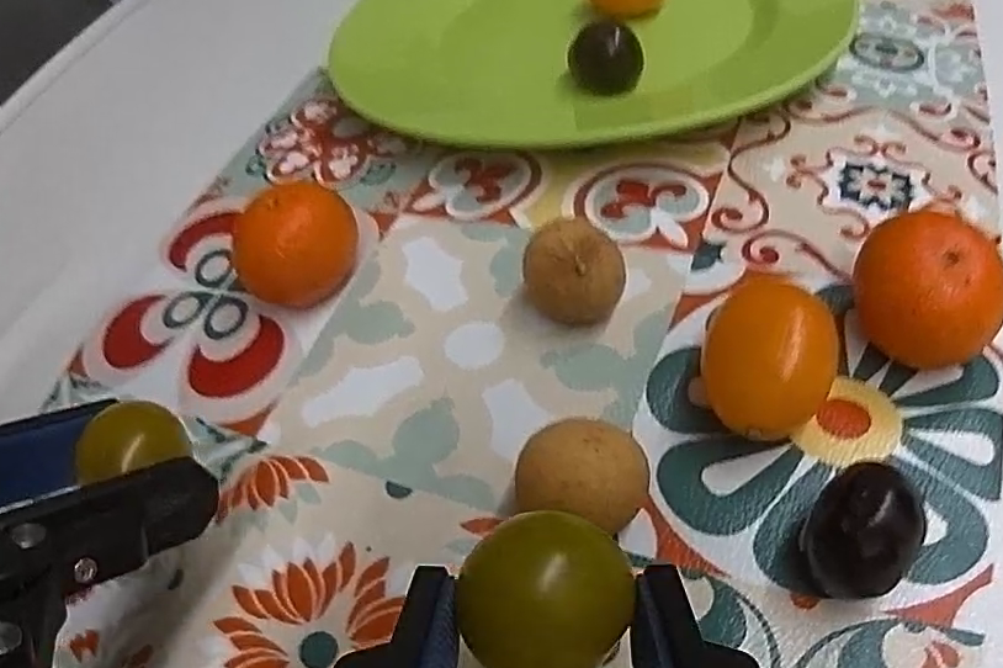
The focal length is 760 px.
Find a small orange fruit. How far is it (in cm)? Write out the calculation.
Location: (769, 360)
Edge pixels: (732, 430), (803, 289)
Apparent size = sqrt((803 - 732)**2 + (430 - 289)**2) = 158 px
Real size ~ 3.6 cm
Distance = focal length * real size / apparent size = 760 * 3.6 / 158 = 17.3 cm
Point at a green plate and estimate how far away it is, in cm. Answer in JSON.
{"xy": [455, 54], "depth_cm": 29.9}
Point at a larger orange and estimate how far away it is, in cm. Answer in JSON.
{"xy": [934, 287], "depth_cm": 16.0}
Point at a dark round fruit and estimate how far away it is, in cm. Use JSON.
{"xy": [865, 526], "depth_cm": 13.8}
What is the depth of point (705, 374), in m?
0.172
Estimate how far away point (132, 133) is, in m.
0.334
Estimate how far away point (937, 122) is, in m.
0.238
